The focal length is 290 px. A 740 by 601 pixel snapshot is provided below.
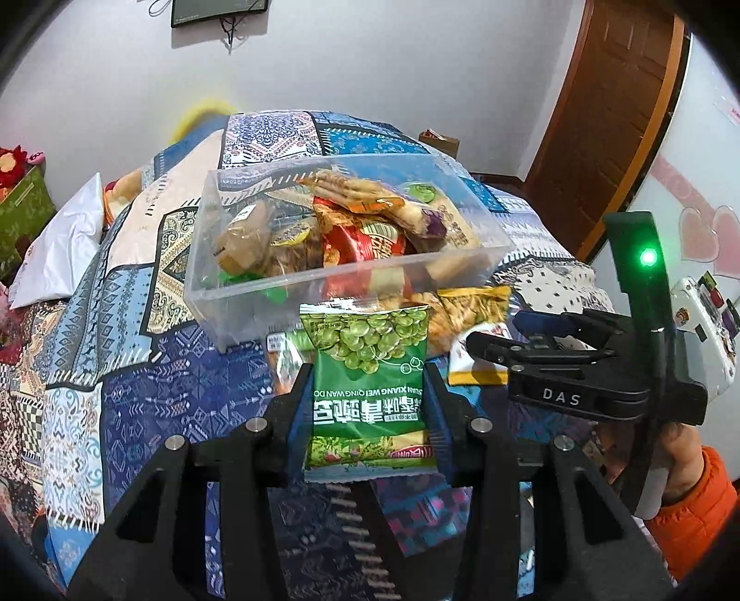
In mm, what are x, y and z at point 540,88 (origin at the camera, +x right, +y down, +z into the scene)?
(1169, -1455, 1290)

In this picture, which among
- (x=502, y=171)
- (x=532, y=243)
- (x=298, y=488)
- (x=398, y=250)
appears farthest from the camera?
(x=502, y=171)

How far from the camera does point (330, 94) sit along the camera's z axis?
3.545ft

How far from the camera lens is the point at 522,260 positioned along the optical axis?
31.6 centimetres

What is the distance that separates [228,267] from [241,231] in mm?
27

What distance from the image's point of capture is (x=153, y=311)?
22.5 cm

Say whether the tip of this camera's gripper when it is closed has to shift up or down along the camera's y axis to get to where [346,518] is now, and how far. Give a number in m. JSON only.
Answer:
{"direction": "down", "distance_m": 0.095}

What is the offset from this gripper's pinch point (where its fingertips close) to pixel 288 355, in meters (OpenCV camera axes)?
(-0.049, -0.001, 0.030)

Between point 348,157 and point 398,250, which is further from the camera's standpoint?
point 348,157

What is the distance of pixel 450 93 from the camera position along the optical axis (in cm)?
124.2

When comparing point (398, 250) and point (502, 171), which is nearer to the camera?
point (398, 250)

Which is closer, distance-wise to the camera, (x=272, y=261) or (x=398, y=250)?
(x=272, y=261)

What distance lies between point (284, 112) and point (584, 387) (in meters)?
0.645

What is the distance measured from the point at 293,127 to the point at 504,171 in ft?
6.469

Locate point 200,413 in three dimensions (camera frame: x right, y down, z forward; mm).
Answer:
(-123, 83, 166)

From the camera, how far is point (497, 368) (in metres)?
0.202

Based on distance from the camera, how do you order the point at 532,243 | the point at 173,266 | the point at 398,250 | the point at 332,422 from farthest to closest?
the point at 532,243 > the point at 173,266 > the point at 398,250 > the point at 332,422

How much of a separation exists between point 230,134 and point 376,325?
48.0cm

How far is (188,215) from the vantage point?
0.302 metres

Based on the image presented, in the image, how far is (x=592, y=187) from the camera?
1336mm

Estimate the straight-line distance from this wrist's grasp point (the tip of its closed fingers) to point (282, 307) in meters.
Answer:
0.088

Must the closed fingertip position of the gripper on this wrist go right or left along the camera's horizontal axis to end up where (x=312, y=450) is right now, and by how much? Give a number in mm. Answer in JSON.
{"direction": "left", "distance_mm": 21}

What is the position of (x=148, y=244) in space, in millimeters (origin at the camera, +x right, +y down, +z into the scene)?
(-275, -67, 267)

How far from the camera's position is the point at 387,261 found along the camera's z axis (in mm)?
187

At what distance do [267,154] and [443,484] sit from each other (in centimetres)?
47.4

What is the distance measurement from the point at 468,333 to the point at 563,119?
2.124 m

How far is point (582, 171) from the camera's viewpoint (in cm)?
136.9
